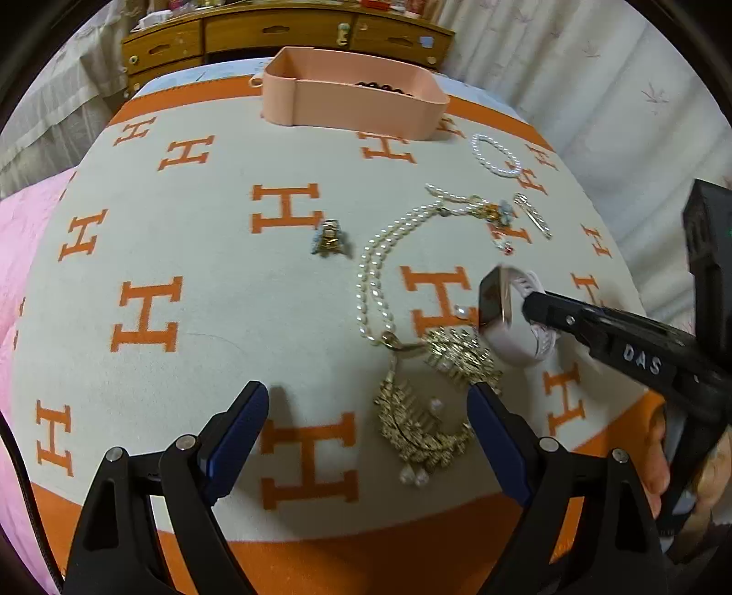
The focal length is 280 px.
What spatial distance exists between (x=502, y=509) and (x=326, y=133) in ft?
1.005

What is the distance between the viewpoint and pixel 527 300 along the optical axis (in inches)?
6.40

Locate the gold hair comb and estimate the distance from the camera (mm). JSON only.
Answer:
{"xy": [423, 425], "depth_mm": 130}

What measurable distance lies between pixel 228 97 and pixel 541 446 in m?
0.380

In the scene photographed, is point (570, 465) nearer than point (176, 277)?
Yes

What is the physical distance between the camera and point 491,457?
0.082 m

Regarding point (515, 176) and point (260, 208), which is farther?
point (515, 176)

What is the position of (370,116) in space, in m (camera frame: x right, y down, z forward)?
(0.005, -0.171, 0.206)

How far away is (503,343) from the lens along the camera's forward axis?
150 millimetres

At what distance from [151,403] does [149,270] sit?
79mm

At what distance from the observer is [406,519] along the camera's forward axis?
0.111m

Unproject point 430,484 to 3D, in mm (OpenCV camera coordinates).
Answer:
(34, 88, 121)

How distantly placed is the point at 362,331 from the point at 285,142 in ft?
0.561

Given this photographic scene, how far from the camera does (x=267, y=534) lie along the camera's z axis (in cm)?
9.6

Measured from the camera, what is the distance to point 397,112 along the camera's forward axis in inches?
7.95

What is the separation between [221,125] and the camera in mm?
195

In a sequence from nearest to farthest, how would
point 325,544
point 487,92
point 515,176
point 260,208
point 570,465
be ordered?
point 570,465 < point 325,544 < point 260,208 < point 515,176 < point 487,92

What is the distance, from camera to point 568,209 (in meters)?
0.259
